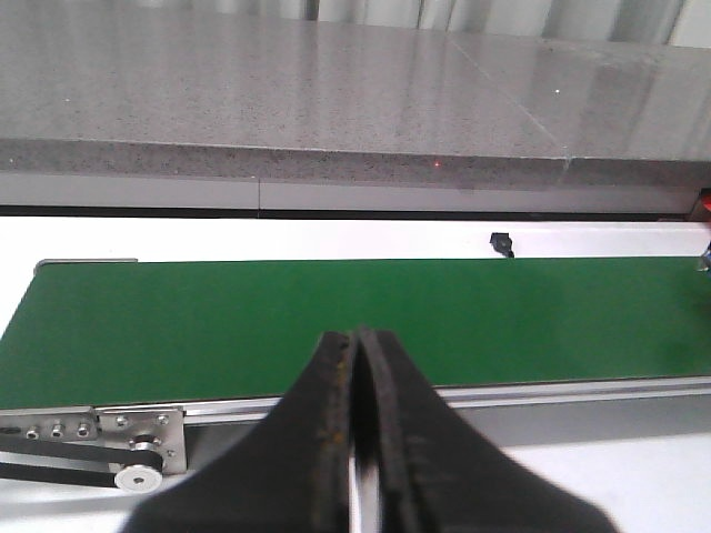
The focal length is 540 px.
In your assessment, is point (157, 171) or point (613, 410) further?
point (157, 171)

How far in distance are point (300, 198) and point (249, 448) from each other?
1.984 feet

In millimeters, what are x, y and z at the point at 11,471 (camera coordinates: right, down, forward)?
(-210, 140, 334)

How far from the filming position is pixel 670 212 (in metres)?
0.751

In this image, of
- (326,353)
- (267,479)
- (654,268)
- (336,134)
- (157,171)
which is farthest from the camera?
(336,134)

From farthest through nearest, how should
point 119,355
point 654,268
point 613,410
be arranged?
point 654,268 > point 613,410 > point 119,355

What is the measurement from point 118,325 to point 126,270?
0.066 meters

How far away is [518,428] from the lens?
0.441 m

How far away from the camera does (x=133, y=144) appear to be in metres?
0.590

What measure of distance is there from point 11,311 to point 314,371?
0.509 meters

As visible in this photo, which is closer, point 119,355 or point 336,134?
point 119,355

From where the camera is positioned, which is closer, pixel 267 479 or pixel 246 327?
pixel 267 479

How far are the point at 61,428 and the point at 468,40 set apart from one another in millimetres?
1037

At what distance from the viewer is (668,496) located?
39.7 cm

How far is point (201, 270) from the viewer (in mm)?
463

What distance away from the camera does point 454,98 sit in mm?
806

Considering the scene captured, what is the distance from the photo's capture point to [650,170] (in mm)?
692

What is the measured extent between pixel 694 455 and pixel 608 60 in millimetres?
867

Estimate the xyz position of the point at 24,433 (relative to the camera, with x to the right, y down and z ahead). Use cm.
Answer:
(-20.2, 11.7, 33.5)

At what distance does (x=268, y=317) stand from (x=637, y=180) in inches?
20.69

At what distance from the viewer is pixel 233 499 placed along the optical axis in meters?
0.056

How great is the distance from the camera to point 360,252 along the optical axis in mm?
621

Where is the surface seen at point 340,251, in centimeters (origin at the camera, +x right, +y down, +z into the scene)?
(-1.8, 1.1, 62.0)
